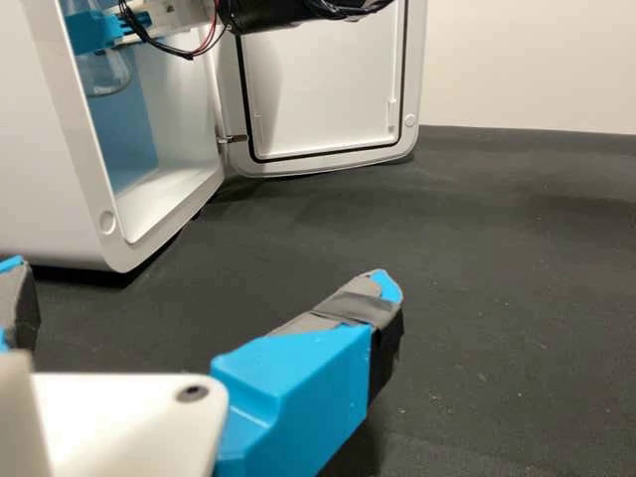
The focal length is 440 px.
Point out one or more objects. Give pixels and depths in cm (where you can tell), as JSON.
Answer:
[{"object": "incubator", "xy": [60, 199], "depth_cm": 32.7}, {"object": "open door", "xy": [318, 89], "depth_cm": 57.0}, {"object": "flask", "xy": [99, 71]}]

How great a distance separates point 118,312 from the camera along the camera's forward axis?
0.346 metres

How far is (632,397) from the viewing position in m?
0.256

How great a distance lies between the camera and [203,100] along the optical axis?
52.8 centimetres

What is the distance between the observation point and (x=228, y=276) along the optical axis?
0.386 metres

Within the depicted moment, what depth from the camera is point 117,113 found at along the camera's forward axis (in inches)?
19.27

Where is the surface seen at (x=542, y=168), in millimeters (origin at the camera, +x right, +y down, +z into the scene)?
(296, -94, 588)

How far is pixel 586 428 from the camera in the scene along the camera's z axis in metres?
0.239

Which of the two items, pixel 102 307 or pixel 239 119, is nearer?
pixel 102 307

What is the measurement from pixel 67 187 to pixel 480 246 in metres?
0.346

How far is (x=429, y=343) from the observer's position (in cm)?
30.2

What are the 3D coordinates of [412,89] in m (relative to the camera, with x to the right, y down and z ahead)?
(0.130, -0.200, 0.596)

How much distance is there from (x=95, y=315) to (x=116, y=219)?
0.249 ft

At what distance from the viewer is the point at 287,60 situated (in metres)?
0.543

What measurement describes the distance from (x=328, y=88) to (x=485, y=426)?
44.9 cm

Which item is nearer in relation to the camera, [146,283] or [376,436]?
[376,436]

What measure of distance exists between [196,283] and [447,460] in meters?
0.238

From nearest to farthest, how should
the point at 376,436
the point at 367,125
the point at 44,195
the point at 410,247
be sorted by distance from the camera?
1. the point at 376,436
2. the point at 44,195
3. the point at 410,247
4. the point at 367,125
